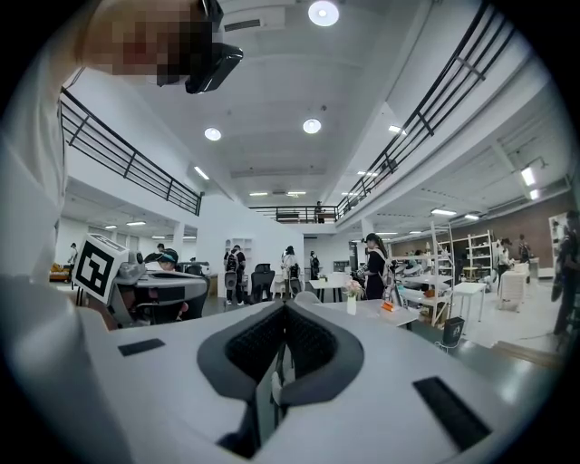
How far is the white table at (385, 315) from where the picture was taken? Answer "None" if you can't see it.

2.9 ft

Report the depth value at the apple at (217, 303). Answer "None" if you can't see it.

None

